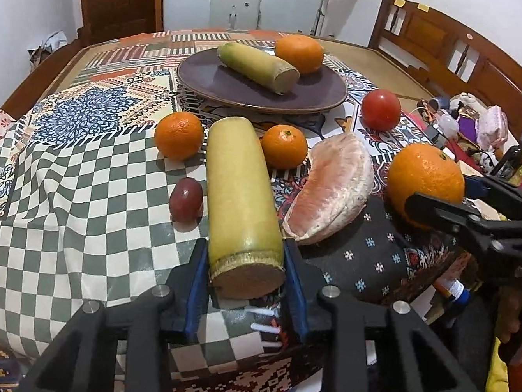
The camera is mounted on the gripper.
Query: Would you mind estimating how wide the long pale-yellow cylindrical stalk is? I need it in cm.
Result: 3.4
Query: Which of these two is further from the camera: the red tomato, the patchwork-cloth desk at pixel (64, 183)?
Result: red tomato
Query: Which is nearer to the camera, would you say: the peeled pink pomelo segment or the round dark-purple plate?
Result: peeled pink pomelo segment
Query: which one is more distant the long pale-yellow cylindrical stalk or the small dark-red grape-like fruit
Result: small dark-red grape-like fruit
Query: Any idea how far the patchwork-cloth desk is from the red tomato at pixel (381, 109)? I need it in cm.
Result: 30.1
